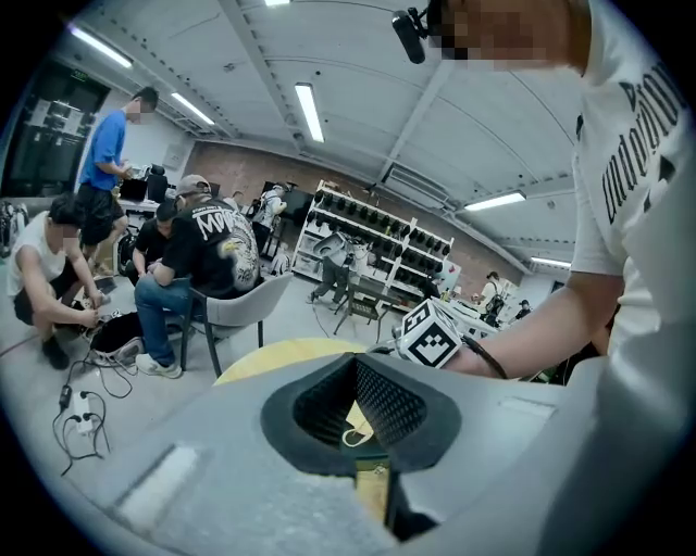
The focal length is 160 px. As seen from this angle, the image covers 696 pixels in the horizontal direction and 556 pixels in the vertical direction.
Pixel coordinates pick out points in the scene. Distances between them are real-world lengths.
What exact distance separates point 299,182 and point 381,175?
194.3 centimetres

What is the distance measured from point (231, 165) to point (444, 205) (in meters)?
5.581

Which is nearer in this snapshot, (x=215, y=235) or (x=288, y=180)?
(x=215, y=235)

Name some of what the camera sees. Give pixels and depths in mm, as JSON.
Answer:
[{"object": "table", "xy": [272, 356], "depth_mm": 362}]

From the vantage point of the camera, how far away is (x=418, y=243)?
3.446 metres

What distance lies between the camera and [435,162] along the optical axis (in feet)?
7.854

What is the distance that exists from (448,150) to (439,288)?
2.458m

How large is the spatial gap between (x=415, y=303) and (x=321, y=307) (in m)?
2.301

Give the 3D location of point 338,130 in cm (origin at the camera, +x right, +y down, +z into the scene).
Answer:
(-22.6, -267.5, 246.8)

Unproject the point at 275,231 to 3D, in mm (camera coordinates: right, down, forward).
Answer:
(-1724, -989, 3517)

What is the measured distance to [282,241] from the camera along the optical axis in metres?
3.582

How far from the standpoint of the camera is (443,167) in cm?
243.1

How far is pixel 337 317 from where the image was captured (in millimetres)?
2392

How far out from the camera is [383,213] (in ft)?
10.720

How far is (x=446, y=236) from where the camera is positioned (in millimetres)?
3879

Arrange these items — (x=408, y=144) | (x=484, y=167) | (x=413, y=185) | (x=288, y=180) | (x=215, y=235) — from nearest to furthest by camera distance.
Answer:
(x=215, y=235)
(x=484, y=167)
(x=408, y=144)
(x=413, y=185)
(x=288, y=180)

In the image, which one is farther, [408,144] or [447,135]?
[408,144]

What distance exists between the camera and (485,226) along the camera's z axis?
3605 millimetres
